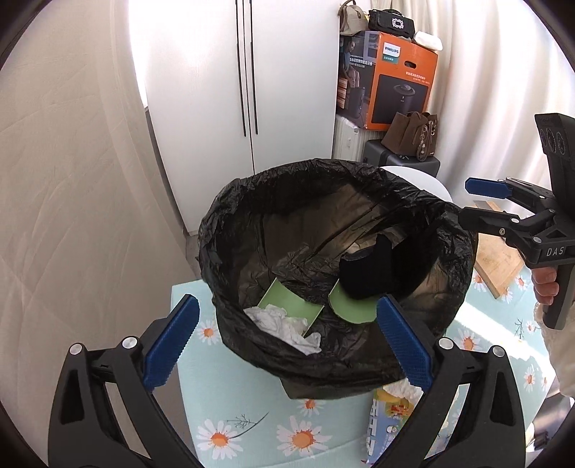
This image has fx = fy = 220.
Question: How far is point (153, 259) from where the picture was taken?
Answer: Roughly 27.4 inches.

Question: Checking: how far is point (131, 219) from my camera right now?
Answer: Roughly 22.9 inches.

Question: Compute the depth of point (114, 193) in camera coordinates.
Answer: Roughly 19.0 inches.

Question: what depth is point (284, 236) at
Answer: Roughly 12.6 inches.

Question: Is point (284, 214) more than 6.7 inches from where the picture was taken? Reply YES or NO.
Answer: YES.

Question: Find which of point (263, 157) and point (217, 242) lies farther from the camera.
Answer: Point (263, 157).

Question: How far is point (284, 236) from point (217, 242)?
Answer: Roughly 5.8 inches.

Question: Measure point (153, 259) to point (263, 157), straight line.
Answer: Roughly 31.6 inches.

